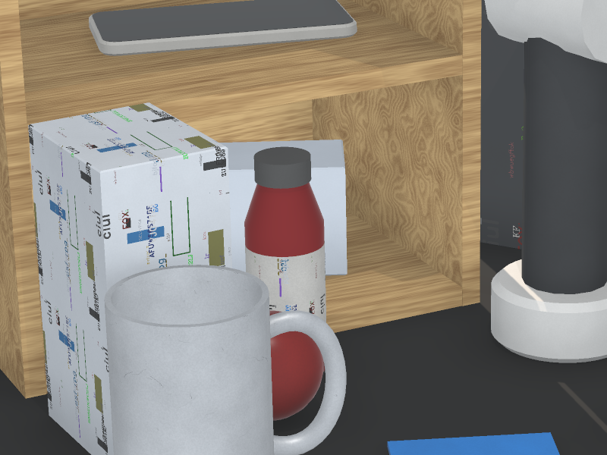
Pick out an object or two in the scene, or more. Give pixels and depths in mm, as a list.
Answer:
- mug (206, 365): 966 mm
- phone (218, 26): 1238 mm

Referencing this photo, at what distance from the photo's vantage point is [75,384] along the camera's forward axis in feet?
3.553

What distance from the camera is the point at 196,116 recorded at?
1.141 metres

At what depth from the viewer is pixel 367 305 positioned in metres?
1.228

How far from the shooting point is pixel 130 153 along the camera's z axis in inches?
40.31

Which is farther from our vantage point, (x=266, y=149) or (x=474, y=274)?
(x=474, y=274)

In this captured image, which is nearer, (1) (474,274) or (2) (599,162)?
(2) (599,162)

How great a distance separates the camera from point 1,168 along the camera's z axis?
111.4 cm

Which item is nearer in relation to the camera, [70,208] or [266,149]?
[70,208]

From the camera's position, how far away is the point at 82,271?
1.044 metres

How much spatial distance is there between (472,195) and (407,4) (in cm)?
11.8

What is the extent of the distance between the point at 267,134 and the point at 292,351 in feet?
1.070

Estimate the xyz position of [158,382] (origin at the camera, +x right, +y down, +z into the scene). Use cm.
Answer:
(-6.5, 7.0, 96.9)

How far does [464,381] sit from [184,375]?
9.30 inches

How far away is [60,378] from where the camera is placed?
1101 millimetres

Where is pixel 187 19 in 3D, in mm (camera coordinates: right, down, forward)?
(-67, -121, 1254)

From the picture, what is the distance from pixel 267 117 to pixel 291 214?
0.263m

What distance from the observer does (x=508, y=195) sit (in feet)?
4.351
